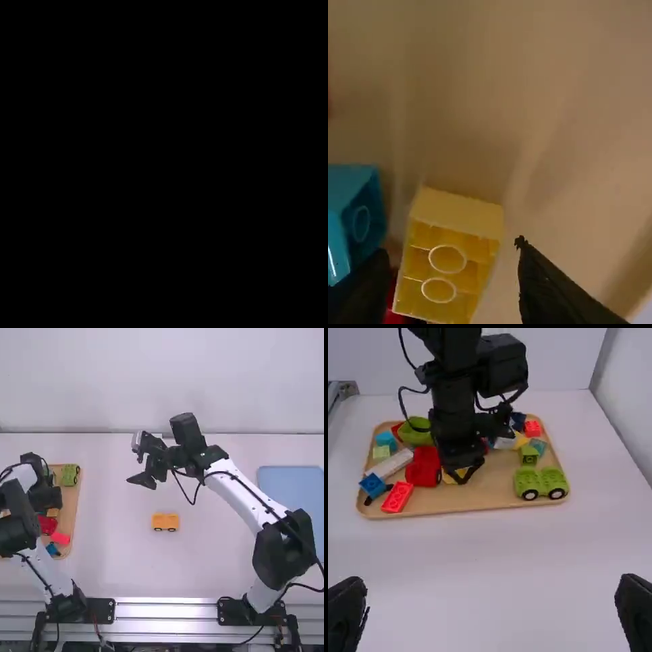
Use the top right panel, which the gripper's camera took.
**Find the gripper displacement, left-right and up-down in the camera view, that aligns it with the yellow brick near (446, 260). In inches, please. Count right and down as positive.**
[-0.1, 0.0]

**does the tool need to go right to center on the blue block near (333, 217)
Reply YES or NO.**
NO.

**In the wrist camera, up or down from the end effector centerline, how far is the blue block near (333, 217) in inches? Use signs: + is down.**
-0.9

